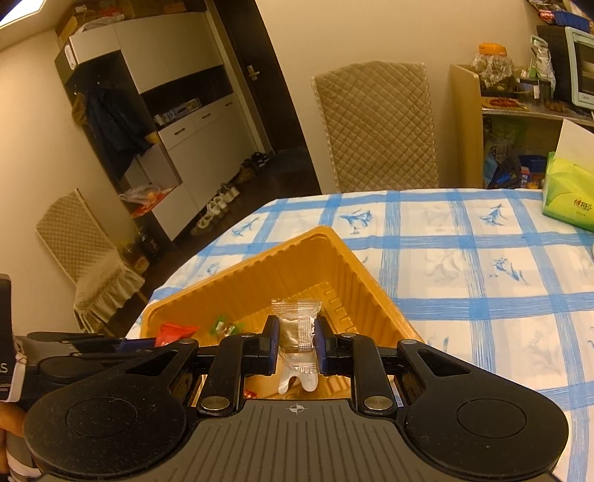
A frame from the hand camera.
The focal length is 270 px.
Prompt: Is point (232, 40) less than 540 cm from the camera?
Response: Yes

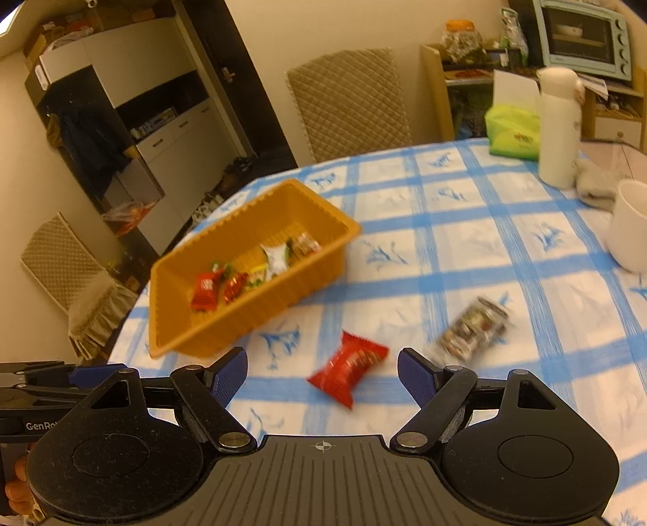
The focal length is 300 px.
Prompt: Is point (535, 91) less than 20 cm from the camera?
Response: No

